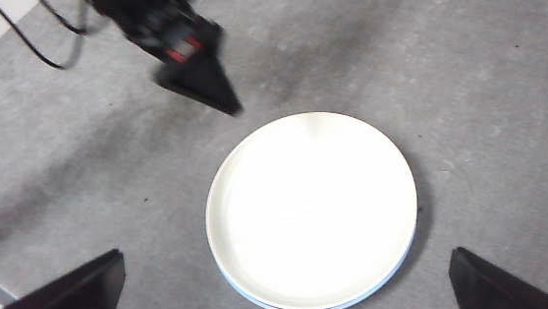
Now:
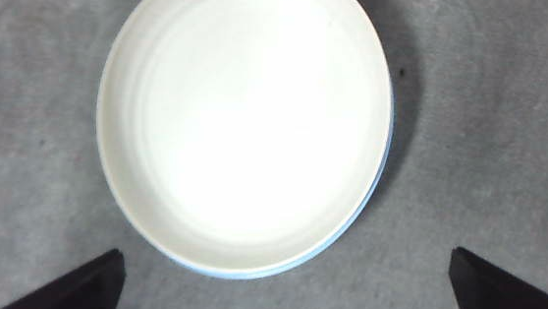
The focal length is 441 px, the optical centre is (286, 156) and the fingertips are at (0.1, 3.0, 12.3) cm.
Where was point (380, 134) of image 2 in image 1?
[405, 231]
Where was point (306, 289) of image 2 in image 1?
out of view
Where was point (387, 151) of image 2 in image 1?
[408, 248]
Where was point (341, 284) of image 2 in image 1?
out of view
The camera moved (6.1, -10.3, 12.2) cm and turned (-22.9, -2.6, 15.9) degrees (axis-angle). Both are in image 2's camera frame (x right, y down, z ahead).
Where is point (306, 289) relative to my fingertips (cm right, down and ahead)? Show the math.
Match in image 1: out of view, so can't triangulate
Depth ~ 28.4 cm
Right of the camera = (x - centre x) * depth / focal length = (306 - 286) * 28.4 / 441 = 1.3 cm
Down from the camera = (y - centre y) * depth / focal length = (289 - 156) * 28.4 / 441 = 8.6 cm
From the fingertips = (right, down, depth) - fingertips = (1.3, 8.6, 28.4) - (0.1, 3.0, 12.3) = (1.2, 5.6, 16.1) cm
Between the fingers? no
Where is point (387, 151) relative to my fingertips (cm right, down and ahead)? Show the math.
Match in image 1: (408, 248)
Lens distortion: small
With the camera's turn undone = (408, 248) rotated by (22.9, 2.6, -15.9) degrees = (428, 30)
Disparity in y = 30 - 151 = -121 px
Pixels from centre = 30 - 156 = -126 px
Depth = (focal length * move down - pixels from centre * move ahead) / disparity = (441 * (-10.3) - (-126) * 12.2) / (-121) = (-4542.3 - (-1537.2)) / (-121) = -3005.1 / (-121) = 24.8 cm
Right of the camera = (x - centre x) * depth / focal length = (387 - 286) * 24.8 / 441 = 5.7 cm
Down from the camera = (y - centre y) * depth / focal length = (151 - 156) * 24.8 / 441 = -0.3 cm
From the fingertips = (right, down, depth) - fingertips = (5.7, -0.3, 24.8) - (0.1, 3.0, 12.3) = (5.6, -3.3, 12.5) cm
Between the fingers? no
